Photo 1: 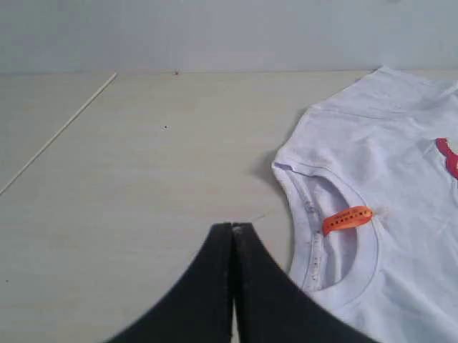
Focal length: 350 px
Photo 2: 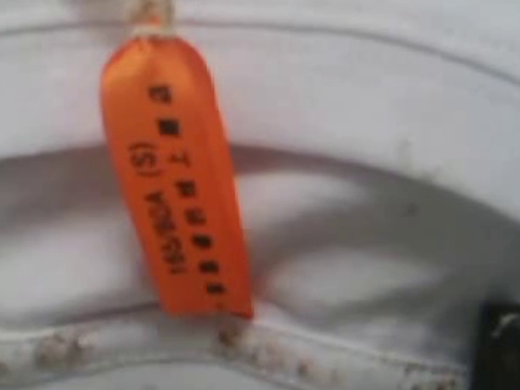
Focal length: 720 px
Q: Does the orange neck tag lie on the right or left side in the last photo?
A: Left.
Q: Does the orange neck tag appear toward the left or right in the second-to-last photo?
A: Right.
